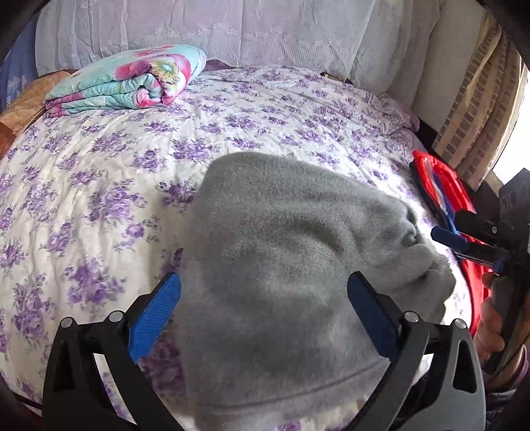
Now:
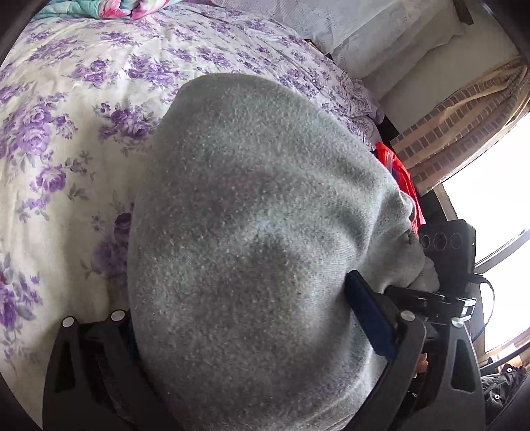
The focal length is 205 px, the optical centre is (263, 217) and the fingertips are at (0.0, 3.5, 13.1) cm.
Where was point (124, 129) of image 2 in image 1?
[179, 198]
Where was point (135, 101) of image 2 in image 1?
[183, 177]
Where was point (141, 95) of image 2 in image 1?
[186, 171]
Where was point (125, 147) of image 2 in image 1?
[181, 209]
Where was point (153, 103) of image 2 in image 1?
[196, 176]
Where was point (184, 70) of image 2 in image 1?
[216, 143]
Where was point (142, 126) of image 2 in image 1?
[191, 194]
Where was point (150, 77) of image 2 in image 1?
[191, 156]
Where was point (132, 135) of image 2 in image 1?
[185, 201]
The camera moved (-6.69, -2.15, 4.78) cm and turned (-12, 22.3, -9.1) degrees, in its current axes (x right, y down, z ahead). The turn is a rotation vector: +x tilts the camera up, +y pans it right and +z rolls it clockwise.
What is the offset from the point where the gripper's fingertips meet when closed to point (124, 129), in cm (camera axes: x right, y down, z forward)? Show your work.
Match in image 1: (179, 198)
Lens distortion: too large to triangulate
Depth ≈ 11.4 cm
Right of the camera ≈ -10.2 cm
Down from the camera ≈ -6.5 cm
From the fingertips = (right, down, depth) − fingertips = (-10.2, -6.5, 11.4) − (0.0, 3.5, 13.1) = (-10.2, -10.0, -1.7) cm
Would closing now pinch that exact spot? no
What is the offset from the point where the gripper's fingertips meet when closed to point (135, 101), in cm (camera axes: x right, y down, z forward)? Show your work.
Match in image 1: (183, 177)
Lens distortion: too large to triangulate
Depth ≈ 12.9 cm
Right of the camera ≈ -11.0 cm
Down from the camera ≈ -10.0 cm
From the fingertips = (right, down, depth) − fingertips = (-11.0, -10.0, 12.9) − (0.0, 3.5, 13.1) = (-11.0, -13.5, -0.2) cm
Would closing now pinch that exact spot? no
